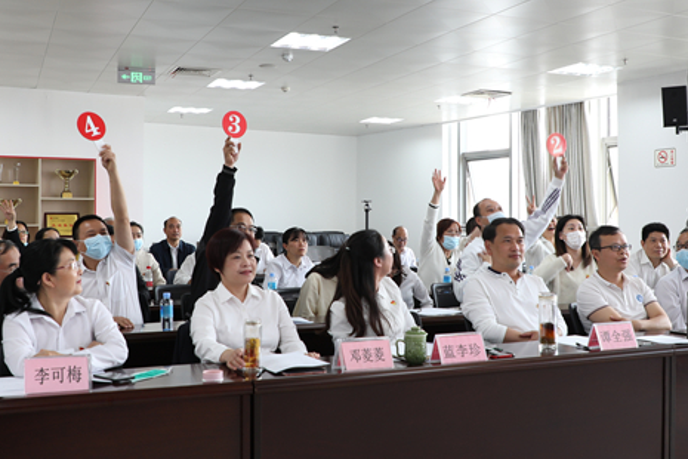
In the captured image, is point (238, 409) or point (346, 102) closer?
point (238, 409)

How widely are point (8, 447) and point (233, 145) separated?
86.7 inches

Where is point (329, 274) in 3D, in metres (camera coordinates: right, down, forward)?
(-0.07, 0.22, 3.69)

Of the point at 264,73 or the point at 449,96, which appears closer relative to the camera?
the point at 264,73

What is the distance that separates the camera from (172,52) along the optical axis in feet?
24.7

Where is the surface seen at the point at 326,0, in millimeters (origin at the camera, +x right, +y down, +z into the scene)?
(-136, -1774, 5758)

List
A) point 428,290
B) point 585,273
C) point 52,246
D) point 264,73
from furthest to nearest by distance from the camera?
point 264,73 > point 428,290 > point 585,273 > point 52,246

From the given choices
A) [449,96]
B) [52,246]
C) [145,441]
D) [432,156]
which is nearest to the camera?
[145,441]

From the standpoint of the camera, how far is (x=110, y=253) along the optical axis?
421 cm

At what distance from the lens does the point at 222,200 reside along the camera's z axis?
380 cm

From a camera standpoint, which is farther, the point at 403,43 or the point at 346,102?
the point at 346,102

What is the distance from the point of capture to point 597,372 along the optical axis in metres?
2.93

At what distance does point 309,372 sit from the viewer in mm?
2551

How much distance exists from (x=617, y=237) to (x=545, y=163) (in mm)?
7914

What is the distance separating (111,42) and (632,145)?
245 inches

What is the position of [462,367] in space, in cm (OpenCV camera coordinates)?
(43, 49, 269)

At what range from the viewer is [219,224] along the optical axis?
150 inches

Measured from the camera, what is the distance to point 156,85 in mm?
9296

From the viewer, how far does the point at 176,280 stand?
636 cm

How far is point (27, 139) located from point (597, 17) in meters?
6.85

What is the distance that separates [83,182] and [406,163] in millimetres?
6102

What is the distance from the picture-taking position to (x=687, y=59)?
26.2 feet

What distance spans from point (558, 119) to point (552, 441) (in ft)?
29.3
